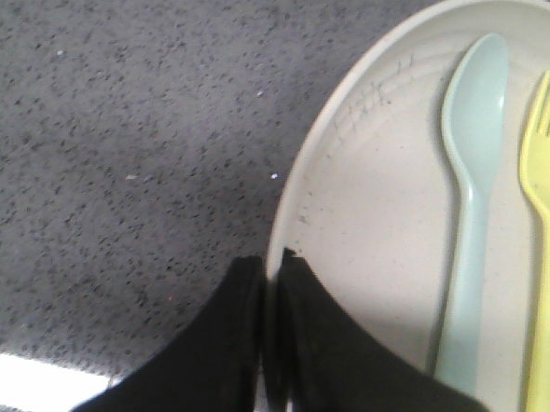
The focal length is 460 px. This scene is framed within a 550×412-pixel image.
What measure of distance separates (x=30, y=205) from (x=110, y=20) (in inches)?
4.49

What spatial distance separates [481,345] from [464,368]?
12mm

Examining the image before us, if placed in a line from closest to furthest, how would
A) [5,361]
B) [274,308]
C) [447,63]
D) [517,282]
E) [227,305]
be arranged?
1. [227,305]
2. [274,308]
3. [447,63]
4. [517,282]
5. [5,361]

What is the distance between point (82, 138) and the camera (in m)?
0.24

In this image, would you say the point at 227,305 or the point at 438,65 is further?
the point at 438,65

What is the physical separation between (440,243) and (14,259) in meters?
0.20

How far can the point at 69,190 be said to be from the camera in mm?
238

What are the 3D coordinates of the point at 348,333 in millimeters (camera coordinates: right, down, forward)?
(13, 22, 83)

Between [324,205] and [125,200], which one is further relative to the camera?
[125,200]

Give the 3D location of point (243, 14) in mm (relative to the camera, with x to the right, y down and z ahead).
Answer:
(-19, -118, 278)

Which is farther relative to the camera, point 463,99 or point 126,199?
point 126,199

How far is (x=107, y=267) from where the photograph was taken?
235mm

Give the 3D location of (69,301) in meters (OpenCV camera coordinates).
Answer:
(-0.101, 0.047, 0.229)

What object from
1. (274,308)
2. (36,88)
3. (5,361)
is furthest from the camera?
(36,88)

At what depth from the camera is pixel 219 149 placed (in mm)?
258

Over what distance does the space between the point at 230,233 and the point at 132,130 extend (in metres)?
0.08

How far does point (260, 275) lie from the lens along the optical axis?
11.1 centimetres

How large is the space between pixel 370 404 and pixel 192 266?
190 millimetres

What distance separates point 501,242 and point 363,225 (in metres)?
0.07

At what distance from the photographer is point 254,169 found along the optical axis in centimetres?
26.0

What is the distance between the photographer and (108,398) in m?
0.06

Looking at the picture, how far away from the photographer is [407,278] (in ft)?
0.56

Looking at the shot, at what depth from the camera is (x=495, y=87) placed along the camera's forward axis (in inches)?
7.16
